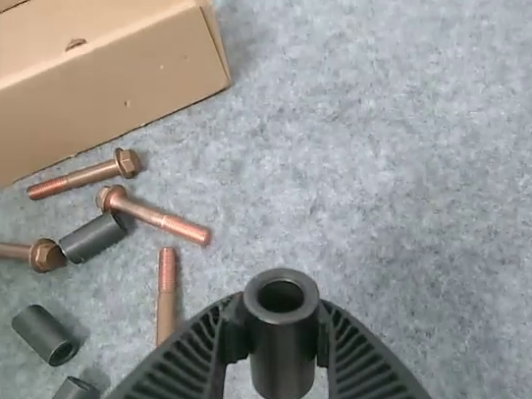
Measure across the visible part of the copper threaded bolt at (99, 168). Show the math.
True span ≈ 6.9 cm
Endpoints: (36, 183), (138, 160)
Apparent span = sqrt((138 - 36)^2 + (183 - 160)^2) = 105 px
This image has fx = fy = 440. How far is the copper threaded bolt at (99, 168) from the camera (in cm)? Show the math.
Depth = focal length * true span / apparent span = 440 * 6.9 / 105 = 28.9 cm
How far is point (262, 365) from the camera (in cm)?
12.3
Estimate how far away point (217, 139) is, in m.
0.295
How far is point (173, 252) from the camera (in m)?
0.258
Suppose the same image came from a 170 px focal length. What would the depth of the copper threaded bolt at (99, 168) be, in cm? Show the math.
Depth = focal length * true span / apparent span = 170 * 6.9 / 105 = 11.2 cm
